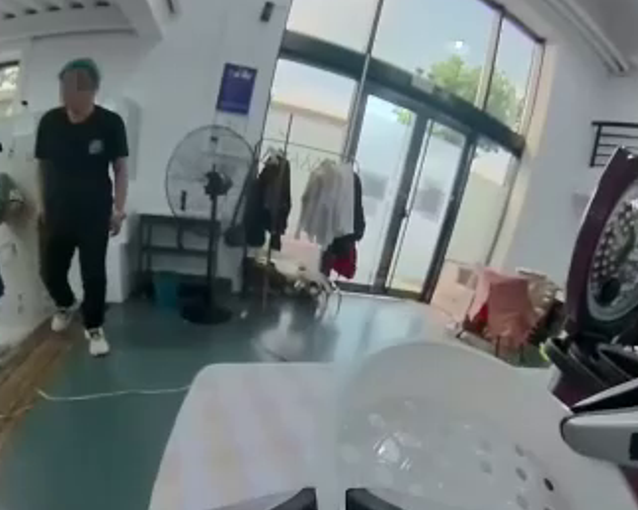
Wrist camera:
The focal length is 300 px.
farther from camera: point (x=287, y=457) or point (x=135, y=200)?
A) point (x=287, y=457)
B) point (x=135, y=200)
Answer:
B
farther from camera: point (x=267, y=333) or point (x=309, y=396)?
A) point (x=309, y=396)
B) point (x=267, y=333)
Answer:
B
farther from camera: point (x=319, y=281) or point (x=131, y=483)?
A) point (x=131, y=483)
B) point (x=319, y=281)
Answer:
B
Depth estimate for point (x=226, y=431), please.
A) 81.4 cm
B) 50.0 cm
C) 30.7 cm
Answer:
C
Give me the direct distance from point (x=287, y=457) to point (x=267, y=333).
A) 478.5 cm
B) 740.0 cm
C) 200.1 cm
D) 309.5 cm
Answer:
C
